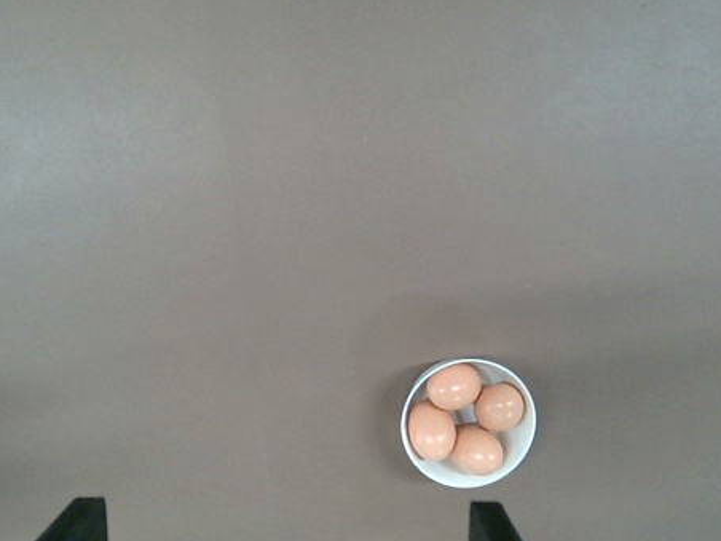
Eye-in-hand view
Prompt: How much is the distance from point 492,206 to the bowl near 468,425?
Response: Roughly 19.7 cm in a straight line.

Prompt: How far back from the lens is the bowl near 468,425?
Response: 55.1 cm.

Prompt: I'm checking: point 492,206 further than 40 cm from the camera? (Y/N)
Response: Y.

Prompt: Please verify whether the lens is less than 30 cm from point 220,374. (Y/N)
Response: N.

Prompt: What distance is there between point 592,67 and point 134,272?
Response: My estimate is 44.5 cm.

